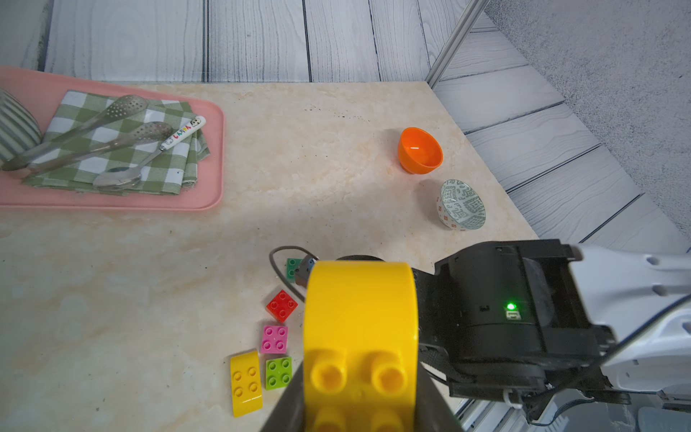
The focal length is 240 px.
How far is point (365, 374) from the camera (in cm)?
6.5
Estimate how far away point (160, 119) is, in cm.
37.7
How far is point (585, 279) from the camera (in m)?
0.131
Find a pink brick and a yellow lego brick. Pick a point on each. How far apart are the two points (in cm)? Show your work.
Pink brick: pixel (274, 339), depth: about 31.4 cm
Yellow lego brick: pixel (245, 380), depth: about 28.7 cm
Difference in the image plane: about 4.2 cm
Depth difference = 31.4 - 28.7 = 2.7 cm
Straight-line distance = sqrt(difference in the image plane^2 + depth difference^2) = sqrt(4.2^2 + 2.7^2) = 5.0 cm
